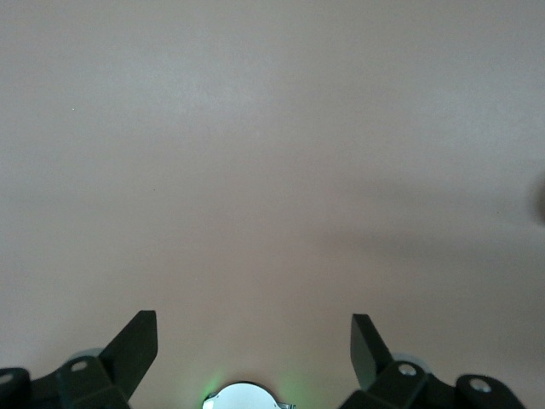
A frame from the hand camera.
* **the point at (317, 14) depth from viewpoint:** 542 mm
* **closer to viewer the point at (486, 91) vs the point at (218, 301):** the point at (486, 91)
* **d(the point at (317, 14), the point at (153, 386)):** 807 mm
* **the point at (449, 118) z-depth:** 562 mm
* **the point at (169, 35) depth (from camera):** 565 mm
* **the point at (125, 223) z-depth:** 643 mm
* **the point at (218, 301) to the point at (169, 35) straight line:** 500 mm
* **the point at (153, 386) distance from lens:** 718 mm
